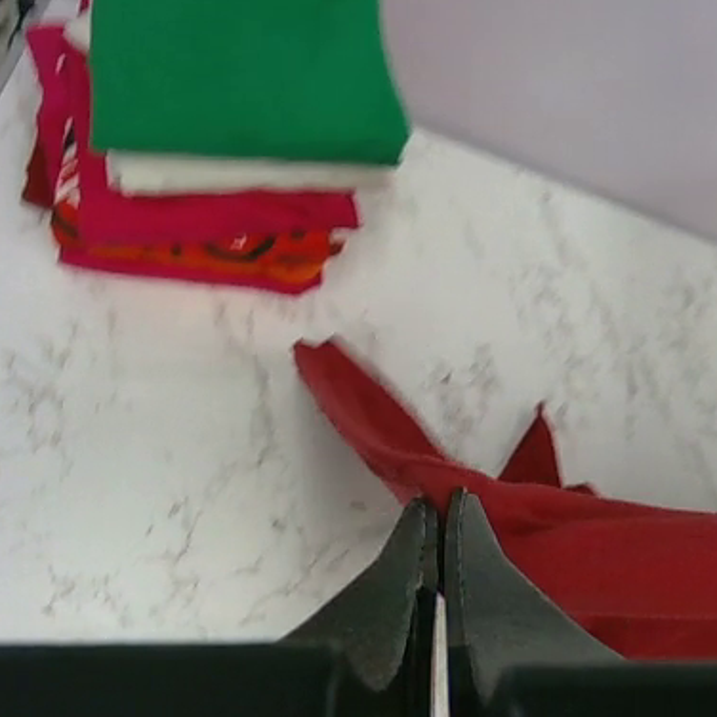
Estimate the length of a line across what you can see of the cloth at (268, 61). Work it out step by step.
True span ≈ 18.0 cm
Edge pixels: (90, 61), (386, 61)
Span in pixels = 386 - 90 = 296 px
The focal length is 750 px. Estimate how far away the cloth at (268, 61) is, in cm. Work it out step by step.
Distance = focal length · true span / span in pixels = 750 · 18.0 / 296 = 45.6 cm
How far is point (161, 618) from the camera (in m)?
0.493
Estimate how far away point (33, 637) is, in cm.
46.3
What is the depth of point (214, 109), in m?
0.437
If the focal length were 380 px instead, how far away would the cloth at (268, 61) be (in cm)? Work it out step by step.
Distance = focal length · true span / span in pixels = 380 · 18.0 / 296 = 23.1 cm
